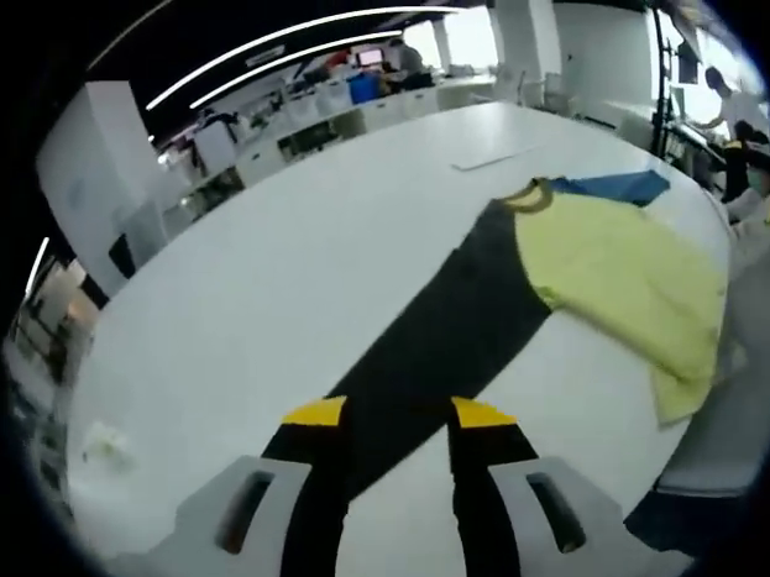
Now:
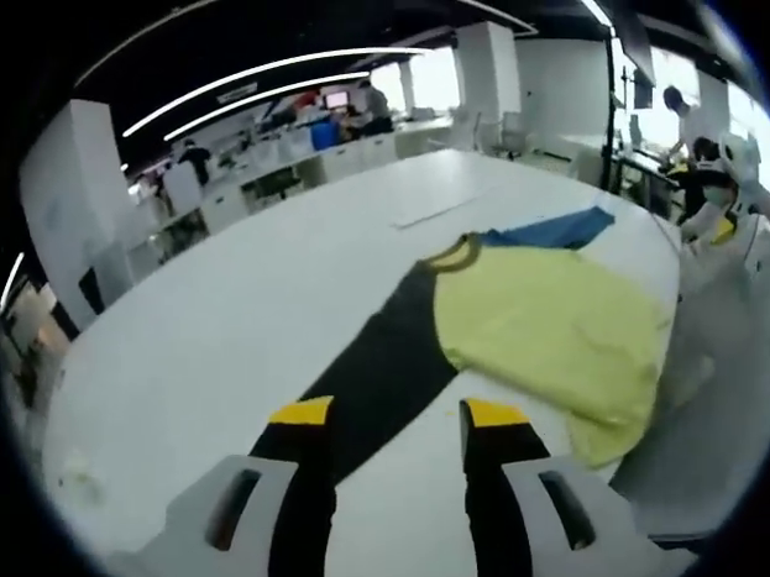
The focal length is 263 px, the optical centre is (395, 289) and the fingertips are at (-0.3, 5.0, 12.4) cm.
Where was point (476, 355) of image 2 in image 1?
[569, 295]
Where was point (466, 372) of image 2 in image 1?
[559, 312]
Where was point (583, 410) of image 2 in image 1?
[663, 362]
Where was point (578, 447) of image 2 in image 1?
[659, 399]
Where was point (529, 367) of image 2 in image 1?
[617, 313]
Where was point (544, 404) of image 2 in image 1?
[630, 352]
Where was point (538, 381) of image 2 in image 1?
[626, 327]
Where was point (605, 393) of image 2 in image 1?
[679, 349]
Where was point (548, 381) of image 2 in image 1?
[633, 329]
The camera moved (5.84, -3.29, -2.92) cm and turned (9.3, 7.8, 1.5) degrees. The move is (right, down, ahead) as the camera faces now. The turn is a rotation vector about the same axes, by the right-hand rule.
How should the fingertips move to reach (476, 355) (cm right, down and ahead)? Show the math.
In image 1: (569, 295)
Lens distortion: too large to triangulate
Estimated depth ≈ 29.2 cm
Right of the camera ≈ 9.5 cm
Down from the camera ≈ 7.7 cm
From the fingertips = (right, down, depth) − fingertips = (9.5, 7.7, 29.2) − (-0.3, 5.0, 12.4) = (9.8, 2.7, 16.8) cm
Between the fingers? no
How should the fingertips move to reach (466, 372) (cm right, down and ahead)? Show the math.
In image 1: (559, 312)
Lens distortion: too large to triangulate
Estimated depth ≈ 28.5 cm
Right of the camera ≈ 8.2 cm
Down from the camera ≈ 9.5 cm
From the fingertips = (right, down, depth) − fingertips = (8.2, 9.5, 28.5) − (-0.3, 5.0, 12.4) = (8.5, 4.5, 16.1) cm
Between the fingers? no
